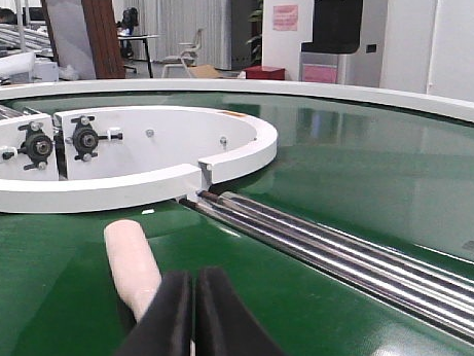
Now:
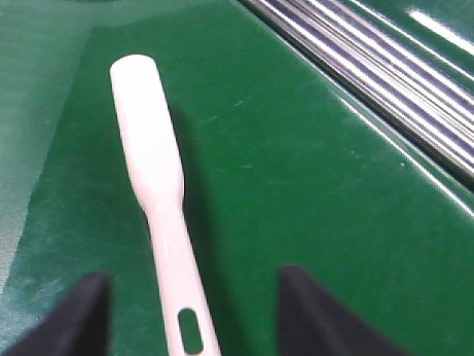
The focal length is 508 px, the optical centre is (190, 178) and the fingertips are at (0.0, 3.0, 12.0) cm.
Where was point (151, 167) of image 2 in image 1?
[133, 274]
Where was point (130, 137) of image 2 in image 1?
[117, 262]
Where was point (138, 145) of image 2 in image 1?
[123, 264]
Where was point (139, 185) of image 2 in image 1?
[122, 287]
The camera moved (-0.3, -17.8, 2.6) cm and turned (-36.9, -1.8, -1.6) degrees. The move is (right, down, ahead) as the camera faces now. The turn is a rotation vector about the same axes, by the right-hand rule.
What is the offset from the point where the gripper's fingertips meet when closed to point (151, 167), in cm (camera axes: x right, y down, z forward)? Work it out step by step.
Match in image 1: (133, 274)
Lens distortion: small
With the camera's turn undone = (133, 274) rotated by (36.9, 1.8, 1.6) degrees = (147, -73)
Parallax in y = -73 - 167 = -240 px
Pixels from centre = -73 - 178 = -251 px
Depth = (focal length × move down - pixels from centre × move ahead) / parallax = (508 × (-17.8) - (-251) × 2.6) / (-240) = (-9042.4 - (-652.6)) / (-240) = -8389.8 / (-240) = 35.0 cm
Right of the camera = (x - centre x) × depth / focal length = (151 - 190) × 35.0 / 508 = -2.7 cm
Down from the camera = (y - centre y) × depth / focal length = (167 - 178) × 35.0 / 508 = -0.8 cm
Offset = (right, down, depth) - fingertips = (-2.7, -0.8, 35.0) - (0.0, 3.0, 12.0) = (-2.7, -3.8, 23.0) cm
If I closed now, would that point be between the fingertips? no
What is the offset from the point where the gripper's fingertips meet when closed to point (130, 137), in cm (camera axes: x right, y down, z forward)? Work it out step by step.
Match in image 1: (117, 262)
Lens distortion: small
With the camera's turn undone = (117, 262) rotated by (36.9, 1.8, 1.6) degrees = (129, -88)
Parallax in y = -88 - 137 = -225 px
Pixels from centre = -88 - 178 = -266 px
Depth = (focal length × move down - pixels from centre × move ahead) / parallax = (508 × (-17.8) - (-266) × 2.6) / (-225) = (-9042.4 - (-691.6)) / (-225) = -8350.8 / (-225) = 37.1 cm
Right of the camera = (x - centre x) × depth / focal length = (130 - 190) × 37.1 / 508 = -4.4 cm
Down from the camera = (y - centre y) × depth / focal length = (137 - 178) × 37.1 / 508 = -3.0 cm
Offset = (right, down, depth) - fingertips = (-4.4, -3.0, 37.1) - (0.0, 3.0, 12.0) = (-4.4, -6.0, 25.1) cm
If I closed now, would that point be between the fingertips? no
